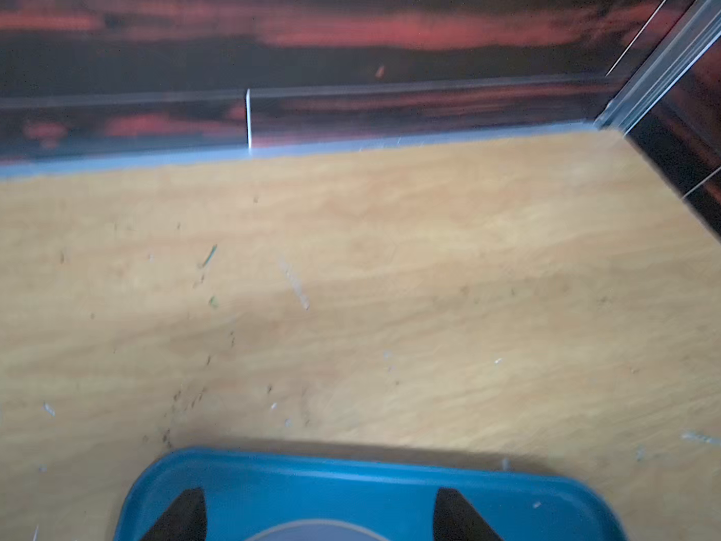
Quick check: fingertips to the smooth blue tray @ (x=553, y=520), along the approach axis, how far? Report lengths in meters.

0.078

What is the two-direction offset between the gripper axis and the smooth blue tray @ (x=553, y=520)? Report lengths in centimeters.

right 15.3 and down 12.3

